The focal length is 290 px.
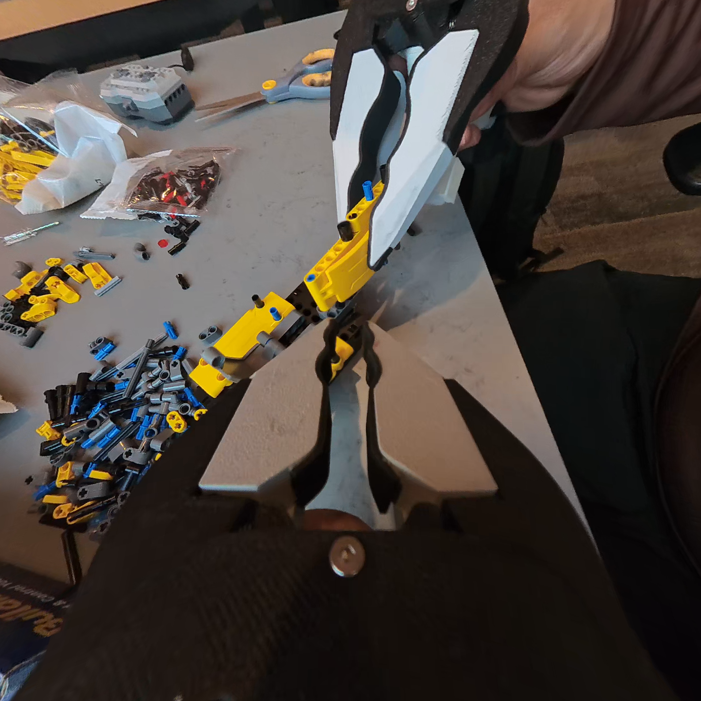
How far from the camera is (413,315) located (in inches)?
8.24

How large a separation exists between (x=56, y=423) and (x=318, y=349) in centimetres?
22.0

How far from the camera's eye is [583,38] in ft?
0.51

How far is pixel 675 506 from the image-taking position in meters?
0.22

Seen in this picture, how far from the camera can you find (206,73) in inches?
16.00

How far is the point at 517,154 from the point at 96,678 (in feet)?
2.79

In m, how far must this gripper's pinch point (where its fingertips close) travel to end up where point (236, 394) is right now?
0.08

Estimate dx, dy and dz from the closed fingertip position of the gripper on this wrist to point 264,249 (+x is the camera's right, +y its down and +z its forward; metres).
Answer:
(-0.074, -0.073, 0.103)

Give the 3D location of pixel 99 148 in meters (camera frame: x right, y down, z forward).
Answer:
(-0.265, -0.212, 0.310)

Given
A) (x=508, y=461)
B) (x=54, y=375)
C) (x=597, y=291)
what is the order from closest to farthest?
(x=508, y=461) → (x=54, y=375) → (x=597, y=291)

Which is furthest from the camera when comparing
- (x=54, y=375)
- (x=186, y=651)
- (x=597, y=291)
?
(x=597, y=291)

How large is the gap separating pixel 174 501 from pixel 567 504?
0.08 m

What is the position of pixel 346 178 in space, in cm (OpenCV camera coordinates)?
(-0.2, -9.4, 16.1)

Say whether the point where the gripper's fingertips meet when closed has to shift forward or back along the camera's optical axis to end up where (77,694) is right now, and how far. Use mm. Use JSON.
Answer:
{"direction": "back", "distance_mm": 115}

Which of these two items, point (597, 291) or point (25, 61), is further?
point (25, 61)

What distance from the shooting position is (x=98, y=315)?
0.815 feet

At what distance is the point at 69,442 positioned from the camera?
19.9 cm

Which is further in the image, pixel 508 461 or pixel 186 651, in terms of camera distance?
pixel 508 461

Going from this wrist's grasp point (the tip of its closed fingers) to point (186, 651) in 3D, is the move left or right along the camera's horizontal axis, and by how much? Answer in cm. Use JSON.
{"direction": "left", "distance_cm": 2.2}

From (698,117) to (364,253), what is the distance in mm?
1905

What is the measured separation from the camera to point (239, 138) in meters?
0.33

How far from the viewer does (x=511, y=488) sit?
0.06 meters

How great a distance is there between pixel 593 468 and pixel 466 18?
31.7 cm

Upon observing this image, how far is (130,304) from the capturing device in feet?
0.82

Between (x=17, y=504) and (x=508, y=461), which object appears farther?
(x=17, y=504)

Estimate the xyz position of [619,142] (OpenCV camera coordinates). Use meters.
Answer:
(1.073, -0.829, 1.172)

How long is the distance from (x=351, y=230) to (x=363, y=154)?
0.133 ft
